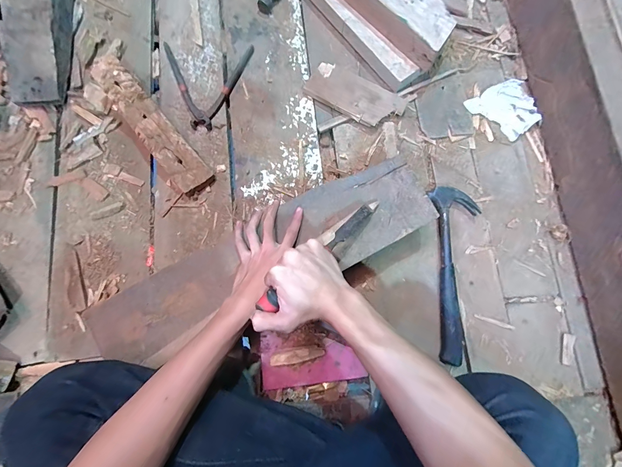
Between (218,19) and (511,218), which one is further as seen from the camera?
(218,19)

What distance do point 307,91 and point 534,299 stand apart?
613 mm

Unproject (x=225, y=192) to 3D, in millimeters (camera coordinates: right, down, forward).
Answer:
(-168, -81, 590)

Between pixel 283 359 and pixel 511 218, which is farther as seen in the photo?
pixel 511 218

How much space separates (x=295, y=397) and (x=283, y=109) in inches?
22.42

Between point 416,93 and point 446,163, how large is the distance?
165mm

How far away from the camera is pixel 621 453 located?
0.512 meters

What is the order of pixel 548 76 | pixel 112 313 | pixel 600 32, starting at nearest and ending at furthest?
1. pixel 112 313
2. pixel 600 32
3. pixel 548 76

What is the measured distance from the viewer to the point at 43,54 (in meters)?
0.598

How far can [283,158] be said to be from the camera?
0.611 meters

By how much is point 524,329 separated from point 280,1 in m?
0.855

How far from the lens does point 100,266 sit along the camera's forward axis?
0.570 meters

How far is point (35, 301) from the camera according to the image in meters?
0.562

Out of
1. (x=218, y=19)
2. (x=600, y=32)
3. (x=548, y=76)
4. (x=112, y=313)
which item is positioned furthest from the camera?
(x=218, y=19)

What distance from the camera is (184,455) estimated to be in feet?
1.146

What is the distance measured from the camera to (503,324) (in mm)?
558

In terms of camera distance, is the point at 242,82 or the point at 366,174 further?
the point at 242,82

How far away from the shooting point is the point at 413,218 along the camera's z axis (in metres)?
0.502

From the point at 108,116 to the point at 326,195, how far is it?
0.498m

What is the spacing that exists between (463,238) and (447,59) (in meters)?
0.401

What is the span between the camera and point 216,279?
1.564ft

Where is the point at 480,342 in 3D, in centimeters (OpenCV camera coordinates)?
(31.4, 20.1, 55.4)

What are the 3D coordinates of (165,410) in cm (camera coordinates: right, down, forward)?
(-15.2, 18.4, 31.3)
